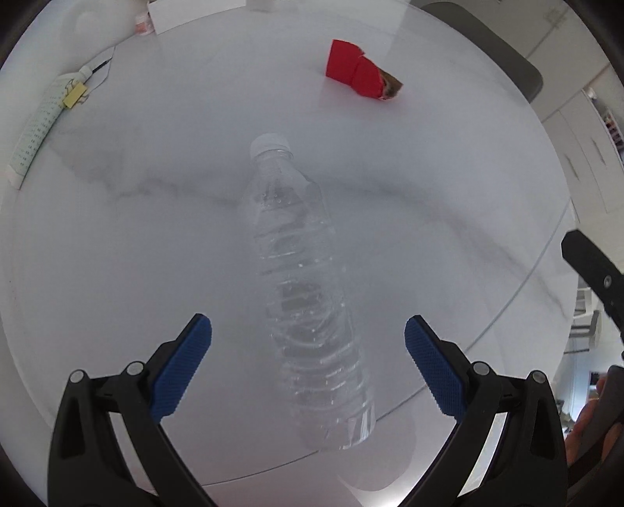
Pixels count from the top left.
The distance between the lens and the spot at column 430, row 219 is 21 centimetres.
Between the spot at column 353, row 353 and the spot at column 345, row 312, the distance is 3 centimetres.
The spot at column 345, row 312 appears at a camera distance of 18 centimetres.
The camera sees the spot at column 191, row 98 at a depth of 21 centimetres.
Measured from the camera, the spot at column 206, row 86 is 22 centimetres away.
